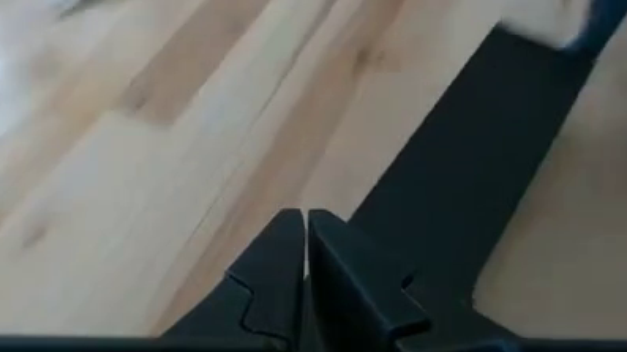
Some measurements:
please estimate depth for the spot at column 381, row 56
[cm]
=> roughly 34.9cm
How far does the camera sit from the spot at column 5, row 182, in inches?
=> roughly 10.8in
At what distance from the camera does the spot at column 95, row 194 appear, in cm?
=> roughly 27.3cm
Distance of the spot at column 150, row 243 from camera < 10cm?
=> no
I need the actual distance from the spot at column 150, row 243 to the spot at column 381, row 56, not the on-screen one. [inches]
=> roughly 7.7in
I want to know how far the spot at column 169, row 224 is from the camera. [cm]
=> roughly 26.4cm
